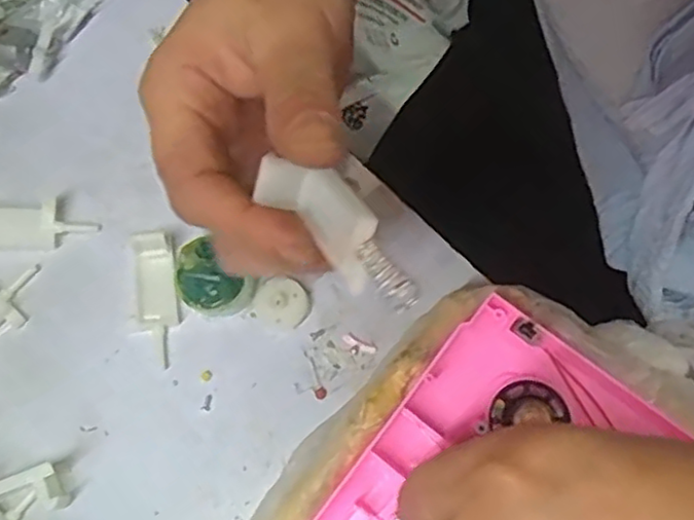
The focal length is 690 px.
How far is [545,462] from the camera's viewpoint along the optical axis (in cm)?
17.0

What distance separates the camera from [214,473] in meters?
0.282

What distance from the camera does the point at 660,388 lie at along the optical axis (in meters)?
0.251

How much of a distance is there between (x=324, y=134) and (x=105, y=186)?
178 mm

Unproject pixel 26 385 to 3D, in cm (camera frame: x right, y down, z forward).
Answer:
(-13.9, 5.5, 29.6)

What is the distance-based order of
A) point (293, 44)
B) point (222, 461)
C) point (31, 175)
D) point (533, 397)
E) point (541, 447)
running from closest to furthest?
point (541, 447), point (293, 44), point (533, 397), point (222, 461), point (31, 175)

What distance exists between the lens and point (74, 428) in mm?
290

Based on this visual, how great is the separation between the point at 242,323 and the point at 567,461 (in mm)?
164

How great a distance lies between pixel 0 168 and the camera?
12.88 inches

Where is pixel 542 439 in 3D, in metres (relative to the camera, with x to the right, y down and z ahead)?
(0.049, 0.045, 0.175)

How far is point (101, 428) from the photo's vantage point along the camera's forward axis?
0.290 meters

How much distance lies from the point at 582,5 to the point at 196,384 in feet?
0.704

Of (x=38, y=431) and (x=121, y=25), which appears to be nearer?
(x=38, y=431)

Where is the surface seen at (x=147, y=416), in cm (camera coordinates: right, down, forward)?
(-8.5, 6.7, 29.1)

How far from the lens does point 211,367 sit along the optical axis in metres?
0.295

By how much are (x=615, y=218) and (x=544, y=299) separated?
0.286 ft

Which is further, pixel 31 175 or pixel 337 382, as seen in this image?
pixel 31 175

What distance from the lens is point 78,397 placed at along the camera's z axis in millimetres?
293

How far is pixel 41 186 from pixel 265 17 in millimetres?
171

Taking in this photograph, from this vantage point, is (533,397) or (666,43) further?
(533,397)

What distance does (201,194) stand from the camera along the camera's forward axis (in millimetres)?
194

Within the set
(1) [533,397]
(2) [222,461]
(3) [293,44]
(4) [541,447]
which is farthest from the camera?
(2) [222,461]

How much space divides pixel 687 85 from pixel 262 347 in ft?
0.613
